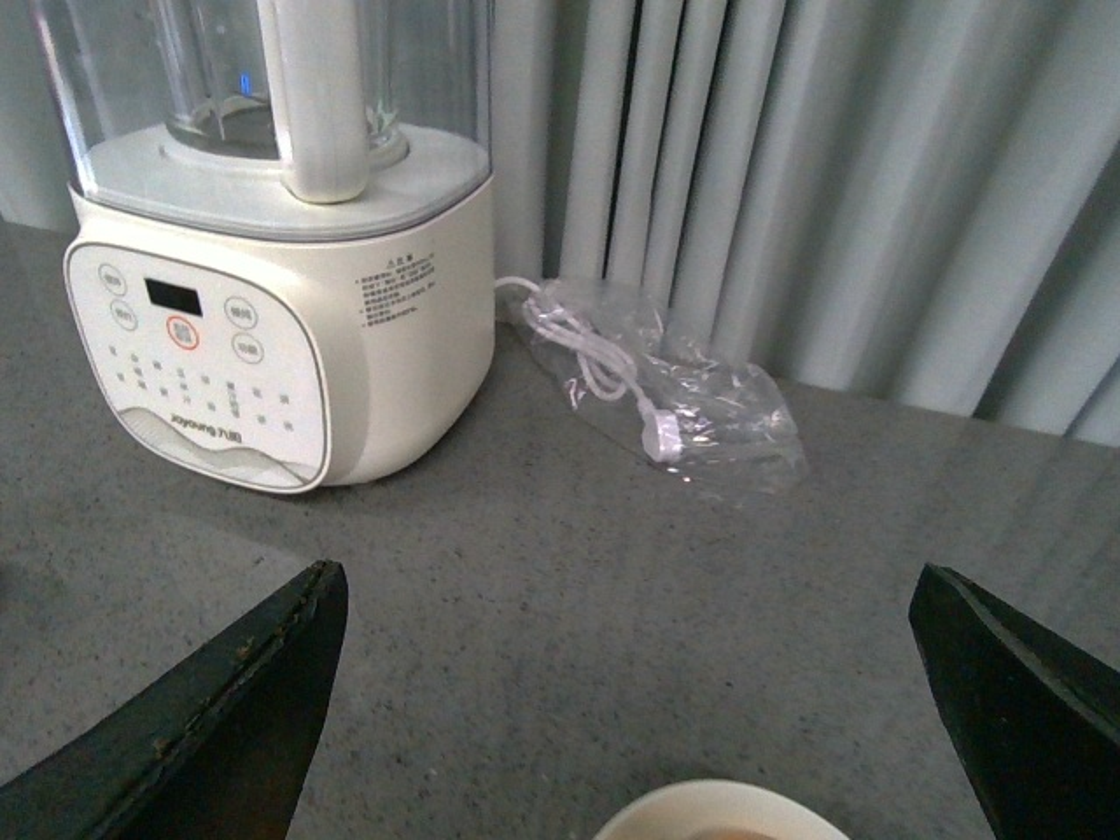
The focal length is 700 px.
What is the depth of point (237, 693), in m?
0.072
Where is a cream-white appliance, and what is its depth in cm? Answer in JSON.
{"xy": [282, 252], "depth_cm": 31.6}
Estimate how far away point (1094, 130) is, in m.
0.434
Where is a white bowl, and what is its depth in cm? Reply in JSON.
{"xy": [702, 809], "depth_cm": 24.9}
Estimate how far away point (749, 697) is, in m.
0.337
